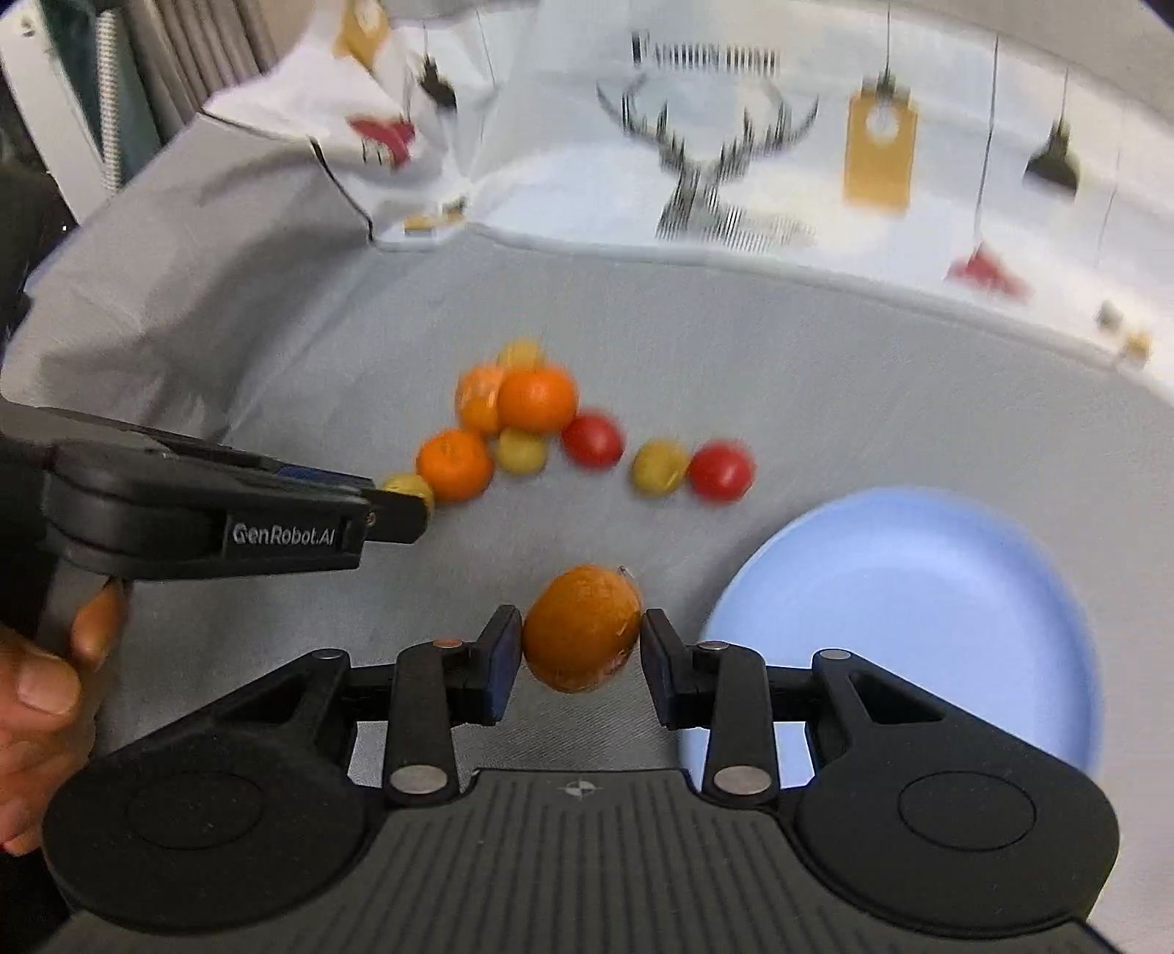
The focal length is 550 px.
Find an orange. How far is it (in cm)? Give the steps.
Pixel: (454, 461)
Opposite edges: (439, 433), (471, 498)
Apparent size = sqrt((471 - 439)**2 + (498 - 433)**2) = 72 px
Actual size ~ 3.7 cm
Depth = focal length * actual size / apparent size = 550 * 3.7 / 72 = 28.3 cm
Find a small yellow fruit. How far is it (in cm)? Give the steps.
Pixel: (519, 452)
Opposite edges: (495, 445), (546, 461)
Apparent size = sqrt((546 - 495)**2 + (461 - 445)**2) = 53 px
Actual size ~ 2.7 cm
Depth = focal length * actual size / apparent size = 550 * 2.7 / 53 = 28.0 cm
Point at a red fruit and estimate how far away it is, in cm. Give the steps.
Pixel: (723, 465)
Opposite edges: (688, 468), (754, 474)
Apparent size = sqrt((754 - 688)**2 + (474 - 468)**2) = 66 px
Actual size ~ 3.2 cm
Depth = focal length * actual size / apparent size = 550 * 3.2 / 66 = 26.7 cm
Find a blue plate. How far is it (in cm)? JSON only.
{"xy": [927, 584], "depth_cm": 21.9}
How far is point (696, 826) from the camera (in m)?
0.05
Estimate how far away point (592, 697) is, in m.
0.22
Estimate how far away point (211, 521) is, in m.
0.10
